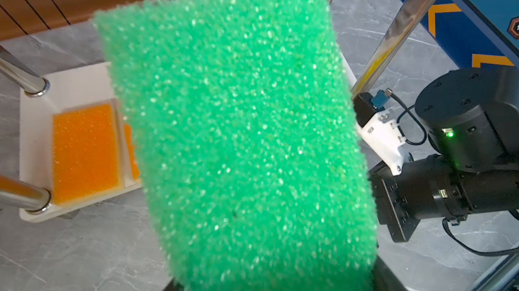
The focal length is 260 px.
Q: Is the green sponge near (228, 77) or the orange-topped sponge near (87, 174) the nearer one?
A: The green sponge
Q: Please, the length of the orange-topped sponge near (87, 174)?
A: Approx. 11.3 centimeters
